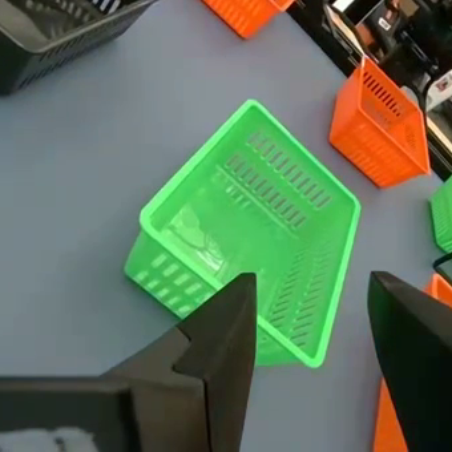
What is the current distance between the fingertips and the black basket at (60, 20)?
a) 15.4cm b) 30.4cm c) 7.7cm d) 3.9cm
b

